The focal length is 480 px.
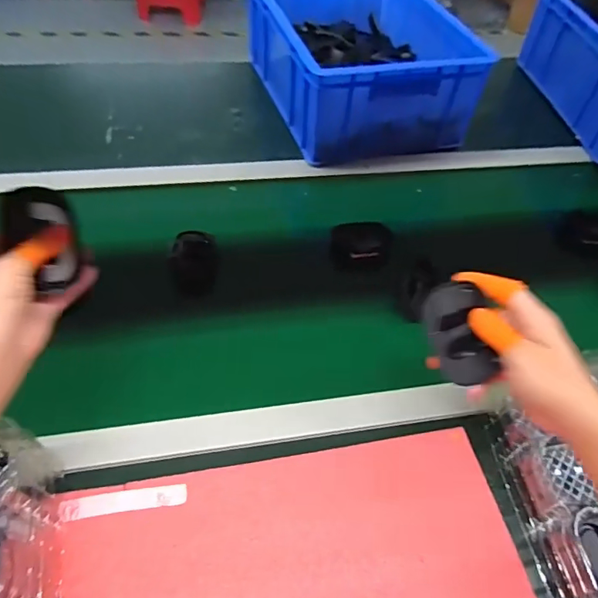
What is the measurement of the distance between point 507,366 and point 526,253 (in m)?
0.488

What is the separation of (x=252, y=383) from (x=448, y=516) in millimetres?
319

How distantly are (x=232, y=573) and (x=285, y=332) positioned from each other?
0.351 meters

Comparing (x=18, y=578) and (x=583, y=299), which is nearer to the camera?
(x=18, y=578)

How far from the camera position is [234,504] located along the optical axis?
0.427m

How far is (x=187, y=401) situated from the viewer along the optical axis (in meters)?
0.616

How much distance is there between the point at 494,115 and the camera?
107.1 centimetres

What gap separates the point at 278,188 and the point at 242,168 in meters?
0.067

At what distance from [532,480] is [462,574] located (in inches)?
4.44

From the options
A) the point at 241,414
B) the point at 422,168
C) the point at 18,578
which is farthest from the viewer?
the point at 422,168

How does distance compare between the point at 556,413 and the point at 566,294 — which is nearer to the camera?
the point at 556,413

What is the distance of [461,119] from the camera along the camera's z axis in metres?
0.815

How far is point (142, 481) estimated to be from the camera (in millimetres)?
439

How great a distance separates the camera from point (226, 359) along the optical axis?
65.0cm

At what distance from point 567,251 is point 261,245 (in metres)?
0.473

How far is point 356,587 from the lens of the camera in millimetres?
391

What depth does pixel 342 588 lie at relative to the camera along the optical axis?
15.33 inches

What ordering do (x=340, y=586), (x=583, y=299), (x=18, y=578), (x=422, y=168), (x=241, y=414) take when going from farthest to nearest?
(x=422, y=168)
(x=583, y=299)
(x=241, y=414)
(x=340, y=586)
(x=18, y=578)

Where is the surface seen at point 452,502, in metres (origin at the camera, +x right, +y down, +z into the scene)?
(0.152, 0.203, 0.447)

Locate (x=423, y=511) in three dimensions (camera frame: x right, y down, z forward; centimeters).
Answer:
(12.2, 21.0, 44.0)

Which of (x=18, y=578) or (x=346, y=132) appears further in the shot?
(x=346, y=132)

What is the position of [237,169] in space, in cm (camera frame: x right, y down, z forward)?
(-9.7, -19.5, 78.3)

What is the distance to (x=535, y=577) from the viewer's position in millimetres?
414
